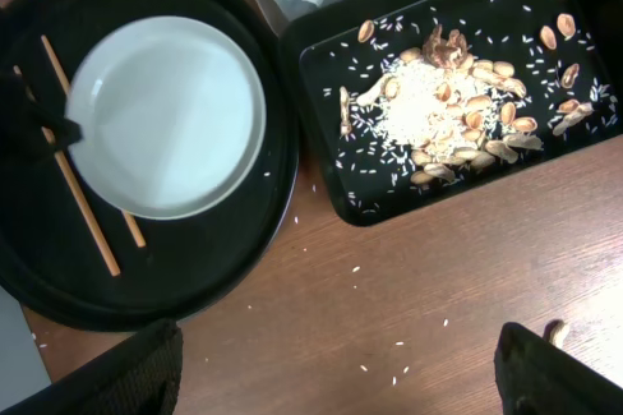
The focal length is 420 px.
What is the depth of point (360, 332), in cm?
37.8
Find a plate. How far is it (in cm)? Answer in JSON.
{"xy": [167, 104], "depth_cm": 40.3}
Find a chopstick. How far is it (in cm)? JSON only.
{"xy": [46, 42], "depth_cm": 42.3}
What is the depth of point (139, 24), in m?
0.40
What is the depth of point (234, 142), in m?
0.39
